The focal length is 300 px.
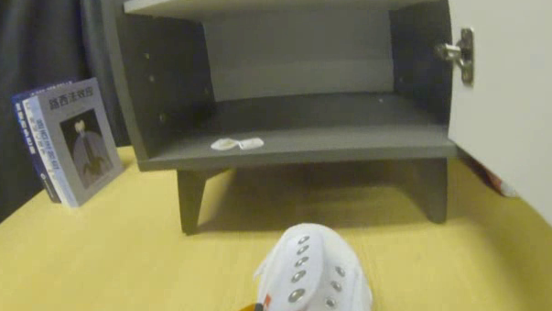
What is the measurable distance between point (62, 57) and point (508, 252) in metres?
1.069

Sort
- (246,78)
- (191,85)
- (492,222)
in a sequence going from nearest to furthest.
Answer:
(492,222) < (191,85) < (246,78)

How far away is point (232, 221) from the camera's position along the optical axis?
0.368 metres

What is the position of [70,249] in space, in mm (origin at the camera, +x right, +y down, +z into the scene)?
(-295, 143, 333)

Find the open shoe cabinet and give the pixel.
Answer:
(285, 50)

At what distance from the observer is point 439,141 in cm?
26.4

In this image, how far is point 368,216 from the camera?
34.2cm

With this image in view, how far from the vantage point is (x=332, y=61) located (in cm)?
50.7

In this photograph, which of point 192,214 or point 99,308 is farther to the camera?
point 192,214

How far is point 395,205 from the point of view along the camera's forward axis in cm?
35.6

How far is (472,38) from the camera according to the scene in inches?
7.62

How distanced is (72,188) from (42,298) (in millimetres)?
254

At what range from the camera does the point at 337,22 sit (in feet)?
1.546

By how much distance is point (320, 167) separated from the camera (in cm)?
48.5

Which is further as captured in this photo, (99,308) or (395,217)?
(395,217)

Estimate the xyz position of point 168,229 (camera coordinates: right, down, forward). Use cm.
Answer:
(-14.1, 10.8, 36.4)

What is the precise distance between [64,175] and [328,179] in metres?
0.446

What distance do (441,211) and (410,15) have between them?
307 millimetres
